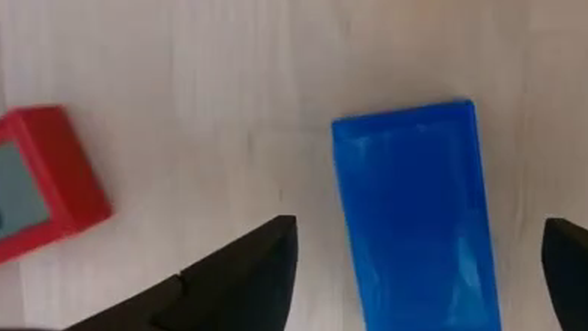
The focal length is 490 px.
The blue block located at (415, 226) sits 11.7 cm from the camera.
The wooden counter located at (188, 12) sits 13.4 cm from the camera.
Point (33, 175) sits 13.6 cm from the camera.
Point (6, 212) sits 14.0 cm from the camera.
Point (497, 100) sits 12.3 cm from the camera.
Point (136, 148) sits 14.3 cm from the camera.
